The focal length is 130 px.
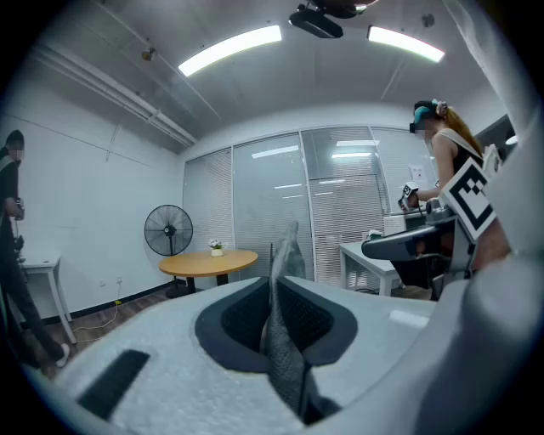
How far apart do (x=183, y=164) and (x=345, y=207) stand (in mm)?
2995

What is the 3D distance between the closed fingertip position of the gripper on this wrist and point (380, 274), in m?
0.808

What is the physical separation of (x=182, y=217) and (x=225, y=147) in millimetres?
1385

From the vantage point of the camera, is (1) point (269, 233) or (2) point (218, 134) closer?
(1) point (269, 233)

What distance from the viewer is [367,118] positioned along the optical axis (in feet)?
4.970

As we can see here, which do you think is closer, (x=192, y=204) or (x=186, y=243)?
(x=186, y=243)

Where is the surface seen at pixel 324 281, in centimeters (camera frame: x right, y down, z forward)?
(67.8, 88.5, 150.6)

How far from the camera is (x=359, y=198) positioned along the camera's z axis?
1.497m

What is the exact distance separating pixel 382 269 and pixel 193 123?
3754mm

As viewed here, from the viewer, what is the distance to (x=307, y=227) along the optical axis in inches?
63.65

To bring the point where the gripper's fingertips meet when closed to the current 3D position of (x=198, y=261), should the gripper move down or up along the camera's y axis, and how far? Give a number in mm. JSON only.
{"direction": "down", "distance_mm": 389}

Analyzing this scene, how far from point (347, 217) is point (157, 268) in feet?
10.177

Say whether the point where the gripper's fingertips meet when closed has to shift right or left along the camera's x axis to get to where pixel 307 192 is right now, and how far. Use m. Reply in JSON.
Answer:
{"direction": "right", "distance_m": 0.451}

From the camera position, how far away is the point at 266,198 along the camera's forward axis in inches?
69.62

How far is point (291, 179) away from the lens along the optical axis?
171.1 cm

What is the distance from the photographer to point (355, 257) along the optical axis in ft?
3.181

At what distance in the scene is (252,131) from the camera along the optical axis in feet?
6.306

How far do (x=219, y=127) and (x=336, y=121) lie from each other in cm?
206.4

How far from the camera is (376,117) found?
1482 mm

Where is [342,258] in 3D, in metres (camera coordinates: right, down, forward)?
(0.859, 0.549, 1.429)

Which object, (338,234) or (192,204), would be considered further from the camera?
(192,204)

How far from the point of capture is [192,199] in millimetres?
2085

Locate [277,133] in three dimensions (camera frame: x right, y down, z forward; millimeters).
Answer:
(77, -1256, 1806)

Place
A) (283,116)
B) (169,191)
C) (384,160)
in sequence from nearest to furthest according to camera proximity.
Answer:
1. (384,160)
2. (283,116)
3. (169,191)

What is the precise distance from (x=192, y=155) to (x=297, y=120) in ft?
6.748

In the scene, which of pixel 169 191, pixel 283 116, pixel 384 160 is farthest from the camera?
pixel 169 191

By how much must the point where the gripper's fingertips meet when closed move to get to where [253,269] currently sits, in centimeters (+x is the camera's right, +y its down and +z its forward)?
(-27.5, 73.3, 161.6)
